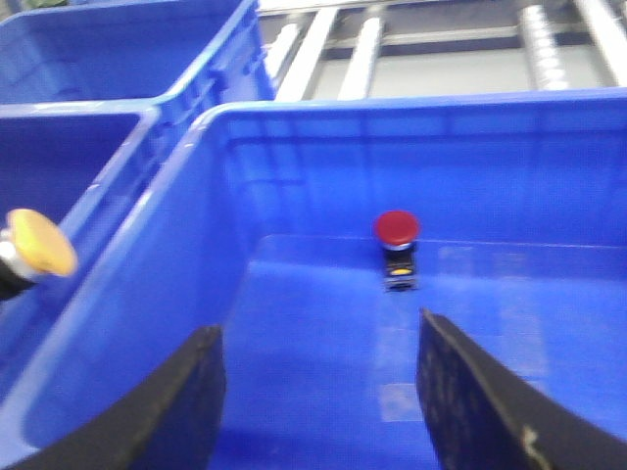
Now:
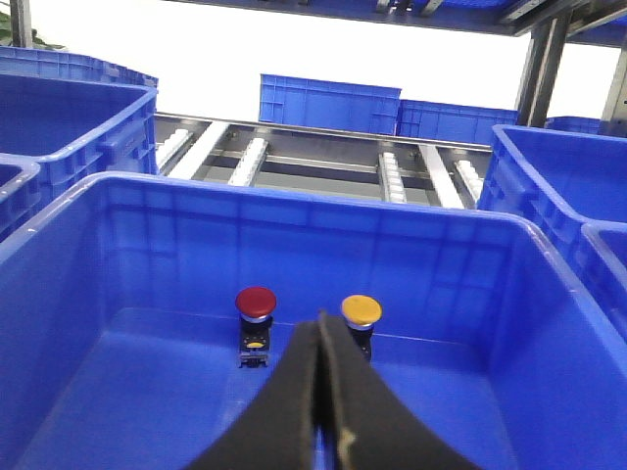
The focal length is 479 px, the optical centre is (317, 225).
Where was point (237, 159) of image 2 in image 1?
[353, 47]
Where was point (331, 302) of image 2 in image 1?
[482, 216]
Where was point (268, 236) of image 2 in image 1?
[402, 151]
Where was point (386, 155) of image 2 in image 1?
[528, 10]
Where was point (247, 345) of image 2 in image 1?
[392, 272]
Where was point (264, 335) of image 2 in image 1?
[409, 260]
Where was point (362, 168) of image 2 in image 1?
[498, 33]
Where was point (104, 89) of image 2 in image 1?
[203, 2]
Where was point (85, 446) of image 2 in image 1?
[252, 377]
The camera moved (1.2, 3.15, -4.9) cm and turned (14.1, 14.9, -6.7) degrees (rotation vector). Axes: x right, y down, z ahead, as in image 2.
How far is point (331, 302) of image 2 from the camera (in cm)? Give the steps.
In image 1: (482, 216)
Lens distortion: small
With the camera's turn undone = (482, 216) rotated by (-14.1, -14.9, 6.7) degrees = (347, 345)
Shift in y = 345 - 302 = 43 px
Pixels from centre = 345 - 225 = 120 px
Depth = (focal length · move down - pixels from centre · move ahead) / shift = (479 · 3.15 - 120 · (-4.9)) / 43 = (1508.85 - (-588)) / 43 = 2096.85 / 43 = 48.8 cm
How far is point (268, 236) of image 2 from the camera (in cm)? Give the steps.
In image 1: (402, 151)
Lens distortion: small
With the camera's turn undone = (402, 151) rotated by (-14.1, -14.9, 6.7) degrees = (277, 273)
Shift in y = 273 - 236 = 37 px
Pixels from centre = 273 - 225 = 48 px
Depth = (focal length · move down - pixels from centre · move ahead) / shift = (479 · 3.15 - 48 · (-4.9)) / 37 = (1508.85 - (-235.2)) / 37 = 1744.05 / 37 = 47.1 cm
